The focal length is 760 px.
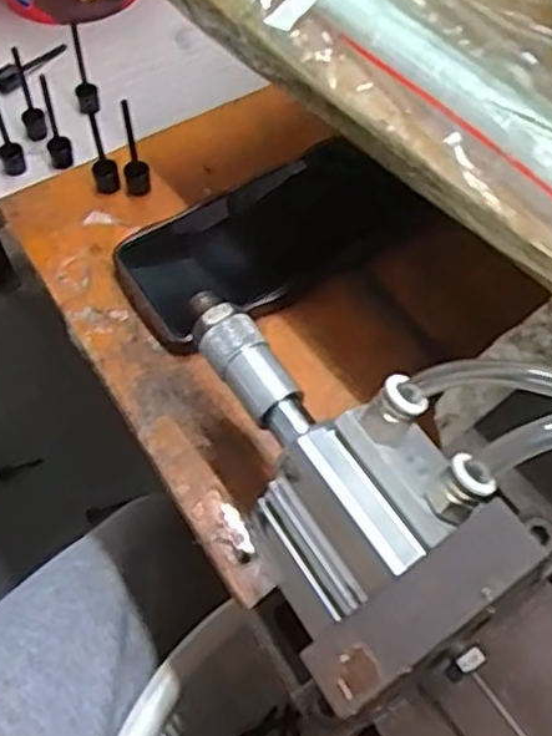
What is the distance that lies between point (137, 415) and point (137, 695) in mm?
197

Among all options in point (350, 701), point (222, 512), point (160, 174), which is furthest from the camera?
point (160, 174)

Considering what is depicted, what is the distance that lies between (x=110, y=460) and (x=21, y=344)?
0.236 meters

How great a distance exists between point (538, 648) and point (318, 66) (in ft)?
0.733

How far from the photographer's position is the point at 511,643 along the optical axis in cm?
27.3

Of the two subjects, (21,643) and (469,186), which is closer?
(469,186)

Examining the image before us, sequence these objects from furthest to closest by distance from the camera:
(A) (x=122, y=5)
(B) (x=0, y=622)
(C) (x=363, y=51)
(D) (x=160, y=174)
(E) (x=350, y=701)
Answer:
(A) (x=122, y=5)
(B) (x=0, y=622)
(D) (x=160, y=174)
(C) (x=363, y=51)
(E) (x=350, y=701)

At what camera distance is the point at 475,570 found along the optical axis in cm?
21.8

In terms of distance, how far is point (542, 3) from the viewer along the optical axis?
1.024ft

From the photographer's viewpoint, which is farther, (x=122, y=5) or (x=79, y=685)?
(x=122, y=5)

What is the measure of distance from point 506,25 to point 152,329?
21.6 cm

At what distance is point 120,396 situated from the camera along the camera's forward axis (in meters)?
0.365

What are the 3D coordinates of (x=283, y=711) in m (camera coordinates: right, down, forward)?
(0.004, 0.235, 0.568)

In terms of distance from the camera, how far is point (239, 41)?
0.319 m

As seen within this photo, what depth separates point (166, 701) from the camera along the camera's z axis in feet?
1.536

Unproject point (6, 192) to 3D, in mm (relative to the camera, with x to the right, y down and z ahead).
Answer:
(-161, -105, 443)

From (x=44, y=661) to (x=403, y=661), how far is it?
12.06 inches

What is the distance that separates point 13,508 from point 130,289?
0.826 metres

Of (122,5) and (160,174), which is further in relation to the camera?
(122,5)

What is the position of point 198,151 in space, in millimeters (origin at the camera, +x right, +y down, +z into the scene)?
(-47, -133, 454)

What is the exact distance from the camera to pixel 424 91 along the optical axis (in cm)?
26.9

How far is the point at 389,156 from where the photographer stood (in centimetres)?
27.6

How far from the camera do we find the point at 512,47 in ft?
0.950
